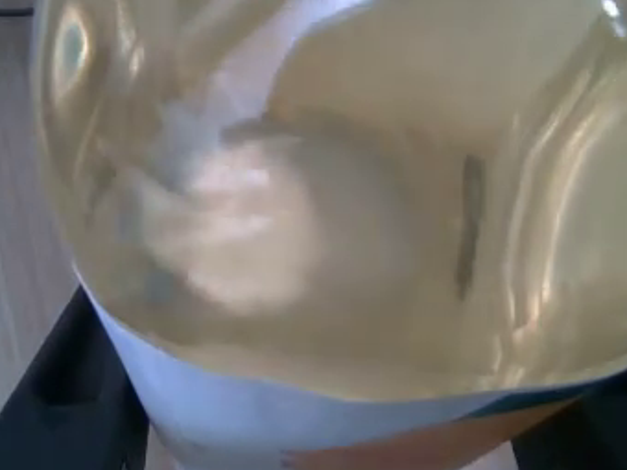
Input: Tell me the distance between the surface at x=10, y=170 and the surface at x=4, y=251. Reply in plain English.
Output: The surface at x=4, y=251 lies at a distance from the surface at x=10, y=170 of about 57 mm.
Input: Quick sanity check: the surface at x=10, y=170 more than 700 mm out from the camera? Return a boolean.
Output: False
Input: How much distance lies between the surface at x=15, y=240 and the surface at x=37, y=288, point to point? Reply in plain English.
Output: The 3D distance between the surface at x=15, y=240 and the surface at x=37, y=288 comes to 35 mm.
